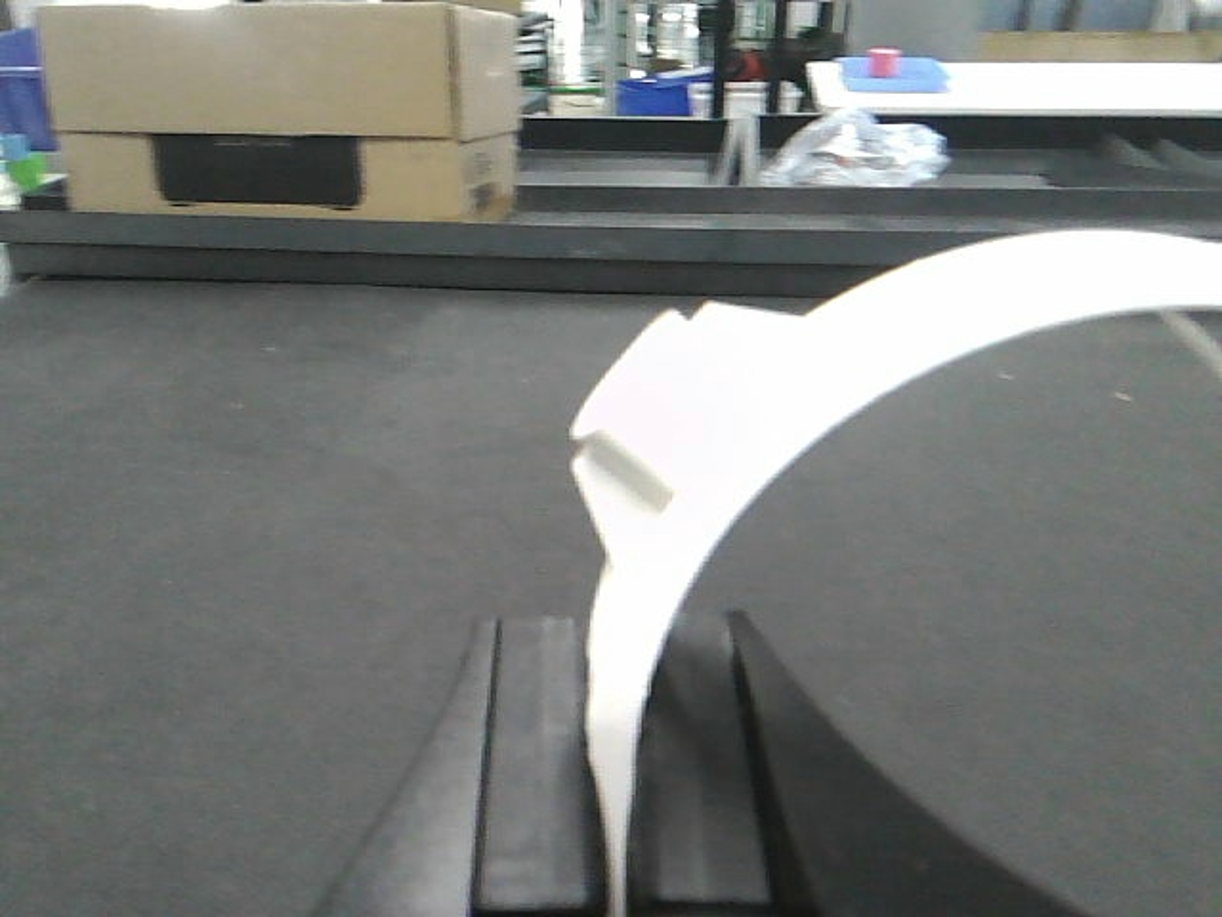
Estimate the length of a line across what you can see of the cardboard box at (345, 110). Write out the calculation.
True span ~ 50.3 cm
Opposite edges: (52, 110), (516, 110)
Span in the image = 516 - 52 = 464 px
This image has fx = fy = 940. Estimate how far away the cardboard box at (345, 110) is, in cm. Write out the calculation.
Depth = focal length * true span / span in the image = 940 * 50.3 / 464 = 101.9 cm
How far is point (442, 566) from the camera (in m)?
0.625
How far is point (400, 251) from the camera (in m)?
1.018
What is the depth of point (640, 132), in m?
1.781
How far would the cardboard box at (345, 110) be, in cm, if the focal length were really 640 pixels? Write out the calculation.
Depth = focal length * true span / span in the image = 640 * 50.3 / 464 = 69.4 cm
